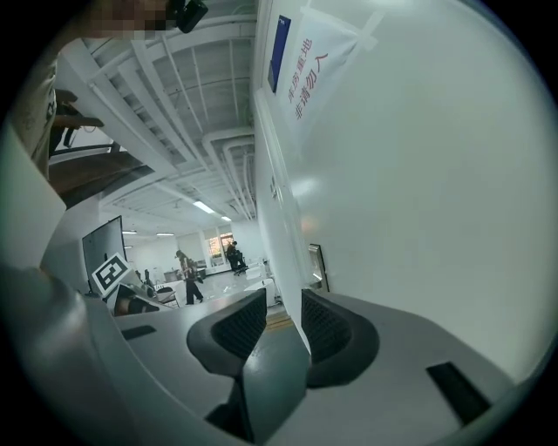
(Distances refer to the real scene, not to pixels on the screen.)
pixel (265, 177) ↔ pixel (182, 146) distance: 102.8cm
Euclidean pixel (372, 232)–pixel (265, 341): 185.3cm
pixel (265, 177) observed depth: 101.8cm
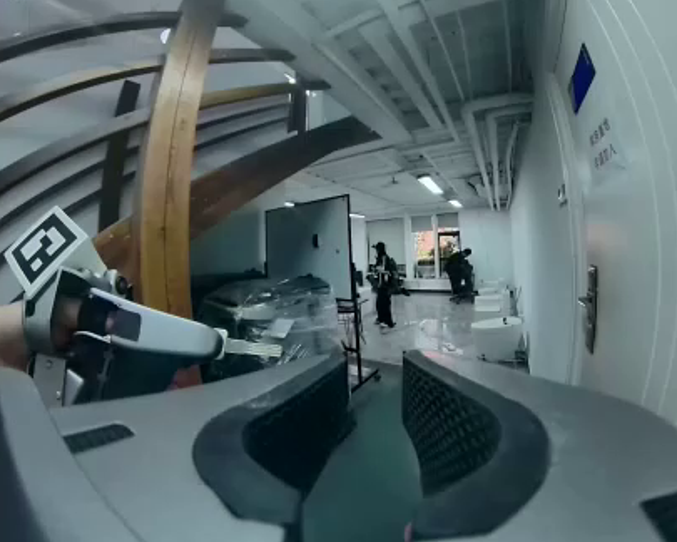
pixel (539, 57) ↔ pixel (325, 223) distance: 196.3cm
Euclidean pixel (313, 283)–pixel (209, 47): 129.7cm
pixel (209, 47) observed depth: 71.6cm
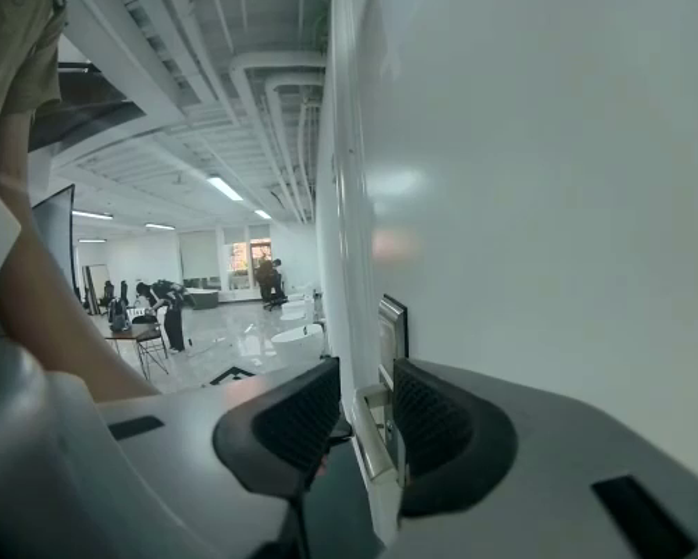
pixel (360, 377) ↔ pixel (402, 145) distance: 43.0cm
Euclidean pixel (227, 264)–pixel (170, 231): 160.7cm
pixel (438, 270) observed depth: 15.1cm
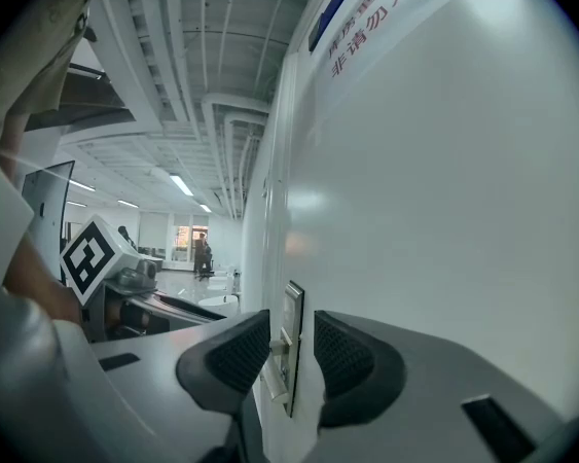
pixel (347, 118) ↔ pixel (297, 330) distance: 32.4cm
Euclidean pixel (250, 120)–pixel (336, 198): 136.8cm
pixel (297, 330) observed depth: 24.0cm
